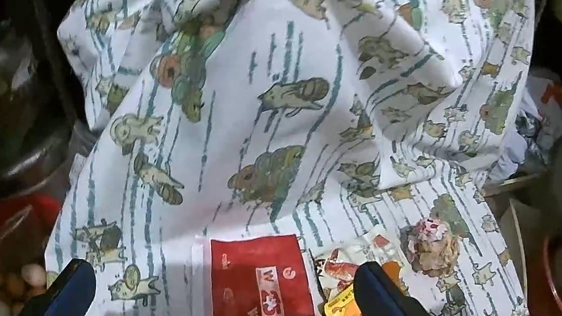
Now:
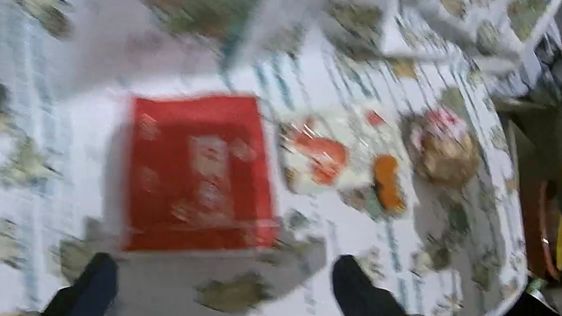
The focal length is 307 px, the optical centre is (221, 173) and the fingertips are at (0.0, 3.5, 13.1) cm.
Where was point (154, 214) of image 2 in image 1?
out of view
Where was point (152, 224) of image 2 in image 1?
out of view
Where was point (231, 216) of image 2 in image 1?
[284, 315]
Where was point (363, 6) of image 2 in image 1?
[362, 164]
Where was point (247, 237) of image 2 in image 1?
out of view
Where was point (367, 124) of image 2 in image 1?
[375, 246]
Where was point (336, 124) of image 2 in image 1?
[353, 252]
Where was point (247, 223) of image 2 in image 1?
out of view
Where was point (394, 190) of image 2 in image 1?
[399, 286]
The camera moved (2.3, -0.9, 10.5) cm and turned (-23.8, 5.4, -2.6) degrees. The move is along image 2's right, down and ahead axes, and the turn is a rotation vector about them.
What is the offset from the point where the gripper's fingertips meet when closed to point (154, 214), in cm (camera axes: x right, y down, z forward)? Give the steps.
Same point in image 1: out of view, so can't triangulate
Depth: about 18.5 cm
Right of the camera = (x - centre x) * depth / focal length = (154 - 221) * 18.5 / 307 = -4.0 cm
Down from the camera = (y - centre y) * depth / focal length = (214 - 173) * 18.5 / 307 = 2.5 cm
Offset = (right, down, depth) - fingertips = (-4.0, 2.5, 18.5) - (0.0, 3.5, 13.1) = (-4.0, -1.0, 5.4) cm
Would closing now pinch that exact spot? no
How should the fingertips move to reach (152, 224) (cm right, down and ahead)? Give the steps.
Same point in image 1: out of view, so can't triangulate
Depth: about 18.3 cm
Right of the camera = (x - centre x) * depth / focal length = (152 - 221) * 18.3 / 307 = -4.1 cm
Down from the camera = (y - centre y) * depth / focal length = (224 - 173) * 18.3 / 307 = 3.0 cm
Offset = (right, down, depth) - fingertips = (-4.1, 3.0, 18.3) - (0.0, 3.5, 13.1) = (-4.1, -0.5, 5.2) cm
Would closing now pinch that exact spot? no
